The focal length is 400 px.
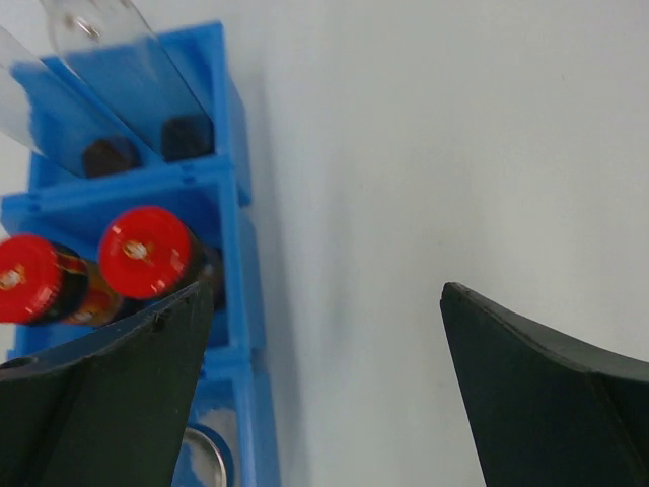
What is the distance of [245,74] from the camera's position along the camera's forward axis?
0.473m

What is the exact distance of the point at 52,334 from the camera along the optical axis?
1.266 feet

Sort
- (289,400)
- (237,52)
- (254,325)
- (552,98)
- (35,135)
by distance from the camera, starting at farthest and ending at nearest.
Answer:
(237,52)
(552,98)
(35,135)
(289,400)
(254,325)

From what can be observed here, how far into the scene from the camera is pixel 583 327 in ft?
1.183

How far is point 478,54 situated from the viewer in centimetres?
44.7

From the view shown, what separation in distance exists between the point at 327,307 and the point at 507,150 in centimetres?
25.0

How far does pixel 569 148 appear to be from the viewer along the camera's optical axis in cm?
40.7

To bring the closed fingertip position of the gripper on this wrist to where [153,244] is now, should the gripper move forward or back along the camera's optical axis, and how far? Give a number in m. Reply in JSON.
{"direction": "forward", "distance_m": 0.123}

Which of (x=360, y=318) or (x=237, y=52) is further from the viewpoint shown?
(x=237, y=52)

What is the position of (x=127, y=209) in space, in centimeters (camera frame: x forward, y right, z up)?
(34.3, -17.6, 3.2)

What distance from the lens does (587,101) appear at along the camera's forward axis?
419mm

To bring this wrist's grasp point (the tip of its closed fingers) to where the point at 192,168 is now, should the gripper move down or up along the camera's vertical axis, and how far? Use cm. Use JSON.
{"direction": "up", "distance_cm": 7.9}

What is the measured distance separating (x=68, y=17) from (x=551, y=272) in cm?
44.9

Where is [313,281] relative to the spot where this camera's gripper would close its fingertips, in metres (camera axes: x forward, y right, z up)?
(0.249, -0.014, -0.018)

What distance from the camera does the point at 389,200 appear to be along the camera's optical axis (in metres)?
0.413

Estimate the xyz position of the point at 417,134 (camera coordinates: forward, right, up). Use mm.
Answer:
(429, 95, 121)

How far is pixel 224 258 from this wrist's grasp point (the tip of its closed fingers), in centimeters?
16.7

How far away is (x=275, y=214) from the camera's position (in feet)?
1.383

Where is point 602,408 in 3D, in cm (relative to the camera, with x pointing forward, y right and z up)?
(6.1, 4.3, -2.5)

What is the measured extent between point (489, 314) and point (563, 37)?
474 mm

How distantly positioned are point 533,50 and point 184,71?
0.382 metres

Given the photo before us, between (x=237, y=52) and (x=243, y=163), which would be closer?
(x=243, y=163)

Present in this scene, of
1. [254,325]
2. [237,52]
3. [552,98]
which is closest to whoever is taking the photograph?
[254,325]

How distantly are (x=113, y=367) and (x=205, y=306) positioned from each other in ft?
0.195

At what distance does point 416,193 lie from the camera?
0.412m

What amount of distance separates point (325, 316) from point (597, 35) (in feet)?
1.420
